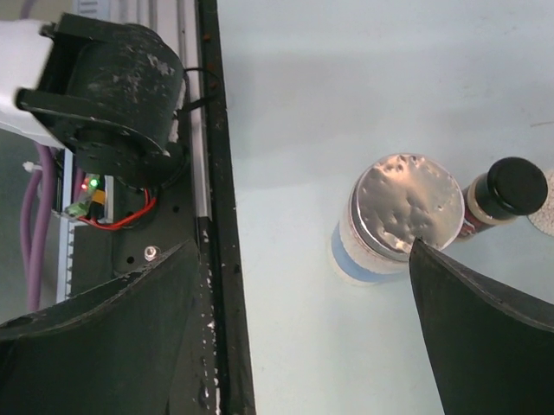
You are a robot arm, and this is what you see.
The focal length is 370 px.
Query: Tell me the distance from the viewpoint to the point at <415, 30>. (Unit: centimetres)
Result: 39.3
